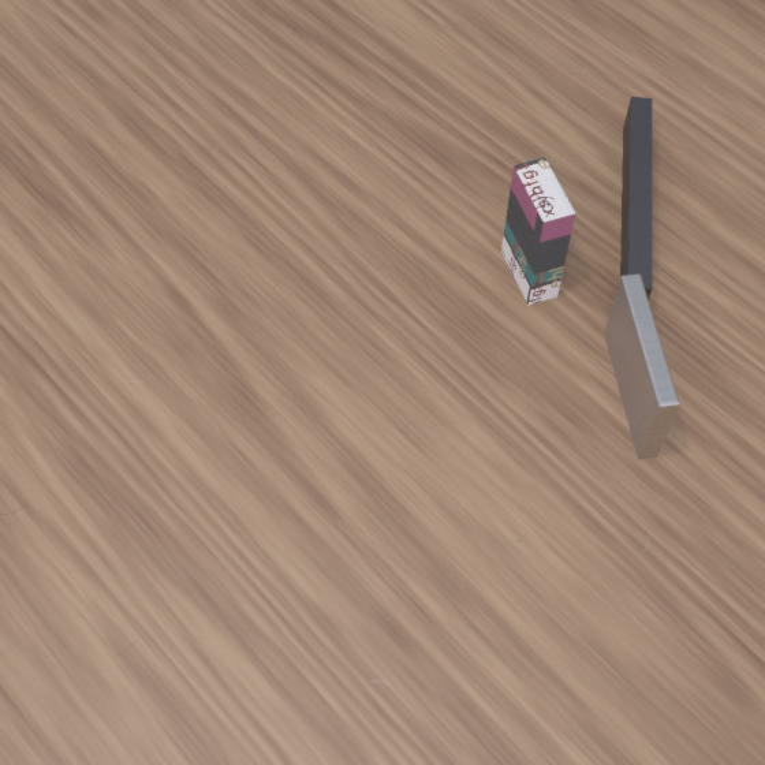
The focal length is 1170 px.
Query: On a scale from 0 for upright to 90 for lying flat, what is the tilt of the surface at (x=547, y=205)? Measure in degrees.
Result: 89
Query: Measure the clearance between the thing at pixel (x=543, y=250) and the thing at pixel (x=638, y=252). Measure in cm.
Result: 2.5
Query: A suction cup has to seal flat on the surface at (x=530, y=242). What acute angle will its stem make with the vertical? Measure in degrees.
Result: 90
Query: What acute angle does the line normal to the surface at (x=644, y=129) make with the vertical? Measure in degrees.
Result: 0
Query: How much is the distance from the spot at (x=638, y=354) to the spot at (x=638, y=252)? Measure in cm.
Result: 5.9
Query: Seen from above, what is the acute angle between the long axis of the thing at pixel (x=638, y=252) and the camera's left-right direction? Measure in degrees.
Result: 83
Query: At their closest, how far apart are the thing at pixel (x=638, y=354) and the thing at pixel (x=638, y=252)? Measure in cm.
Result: 0.9
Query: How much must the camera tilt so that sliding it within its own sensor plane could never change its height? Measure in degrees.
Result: 31
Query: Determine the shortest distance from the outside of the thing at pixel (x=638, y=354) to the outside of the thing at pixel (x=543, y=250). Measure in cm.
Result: 2.5
